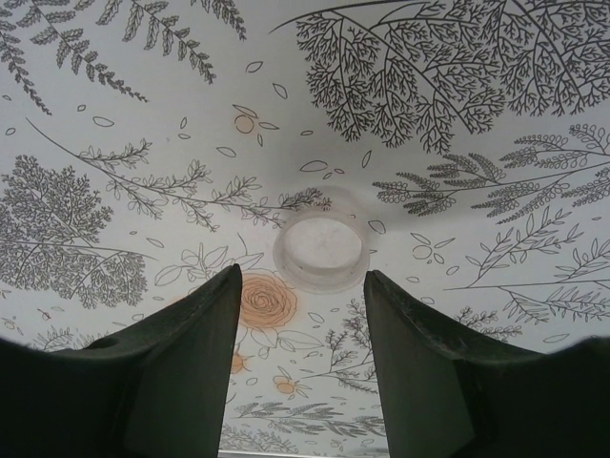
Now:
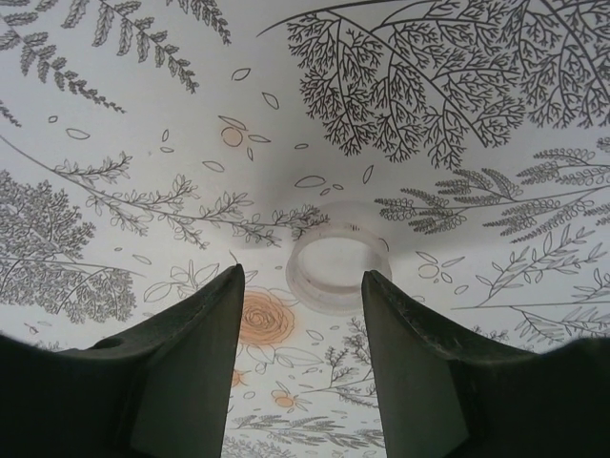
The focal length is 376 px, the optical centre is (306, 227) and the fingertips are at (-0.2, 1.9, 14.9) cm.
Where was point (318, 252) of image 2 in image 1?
[320, 235]
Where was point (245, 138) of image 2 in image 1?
[256, 126]
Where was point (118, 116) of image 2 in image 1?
[141, 105]
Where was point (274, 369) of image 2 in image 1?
[277, 354]
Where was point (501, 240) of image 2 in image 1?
[488, 222]
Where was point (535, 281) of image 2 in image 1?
[520, 262]
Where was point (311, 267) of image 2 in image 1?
[313, 250]
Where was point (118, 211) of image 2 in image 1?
[136, 195]
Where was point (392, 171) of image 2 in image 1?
[388, 156]
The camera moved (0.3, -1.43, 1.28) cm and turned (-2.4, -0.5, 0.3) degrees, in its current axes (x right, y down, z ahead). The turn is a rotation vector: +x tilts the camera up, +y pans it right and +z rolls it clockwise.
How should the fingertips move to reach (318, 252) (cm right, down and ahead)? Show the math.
In image 1: (320, 235)
Lens distortion: small
Corrected for the turn = (320, 235) rotated by (2.4, 0.5, -0.3) degrees = (323, 219)
Shift in y = 219 − 252 = -33 px
Pixels from centre = 219 − 227 = -8 px
Depth = (focal length × move down − pixels from centre × move ahead) / shift = (376 × (-1.43) − (-8) × 1.28) / (-33) = (-537.68 − (-10.24)) / (-33) = -527.44 / (-33) = 16.0 cm
Right of the camera = (x − centre x) × depth / focal length = (318 − 306) × 16.0 / 376 = 0.5 cm
Down from the camera = (y − centre y) × depth / focal length = (252 − 227) × 16.0 / 376 = 1.1 cm
From the fingertips = (right, down, depth) − fingertips = (0.5, 1.1, 16.0) − (-0.2, 1.9, 14.9) = (0.7, -0.8, 1.1) cm
Between the fingers? maybe
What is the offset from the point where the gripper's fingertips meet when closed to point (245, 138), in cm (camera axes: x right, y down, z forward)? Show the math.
In image 1: (256, 126)
Lens distortion: small
Corrected for the turn = (256, 126) rotated by (2.4, 0.5, -0.3) degrees = (258, 109)
Shift in y = 109 − 138 = -29 px
Pixels from centre = 109 − 227 = -118 px
Depth = (focal length × move down − pixels from centre × move ahead) / shift = (376 × (-1.43) − (-118) × 1.28) / (-29) = (-537.68 − (-151.04)) / (-29) = -386.64 / (-29) = 13.3 cm
Right of the camera = (x − centre x) × depth / focal length = (245 − 306) × 13.3 / 376 = -2.2 cm
Down from the camera = (y − centre y) × depth / focal length = (138 − 227) × 13.3 / 376 = -3.1 cm
From the fingertips = (right, down, depth) − fingertips = (-2.2, -3.1, 13.3) − (-0.2, 1.9, 14.9) = (-2.0, -5.0, -1.6) cm
Between the fingers? no
